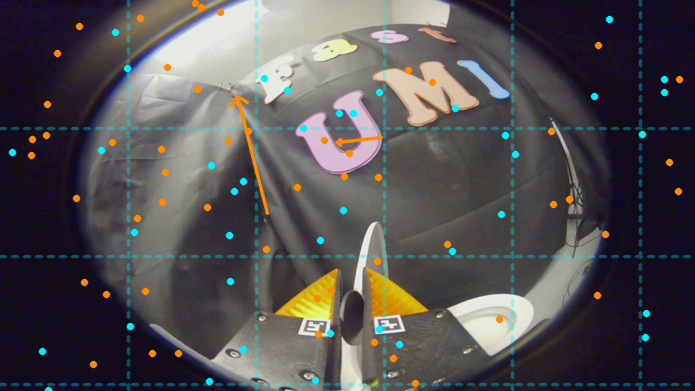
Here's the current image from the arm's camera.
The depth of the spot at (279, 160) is 717 millimetres.
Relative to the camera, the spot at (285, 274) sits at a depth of 531 millimetres.
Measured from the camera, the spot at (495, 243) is 489 millimetres away.
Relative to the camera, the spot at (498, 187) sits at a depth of 481 millimetres.
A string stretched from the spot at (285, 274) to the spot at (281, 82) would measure 974 millimetres.
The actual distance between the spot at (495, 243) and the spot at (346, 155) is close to 691 millimetres.
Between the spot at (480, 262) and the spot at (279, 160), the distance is 960 millimetres.
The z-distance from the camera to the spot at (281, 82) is 632 millimetres.
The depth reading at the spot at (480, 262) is 509 millimetres.
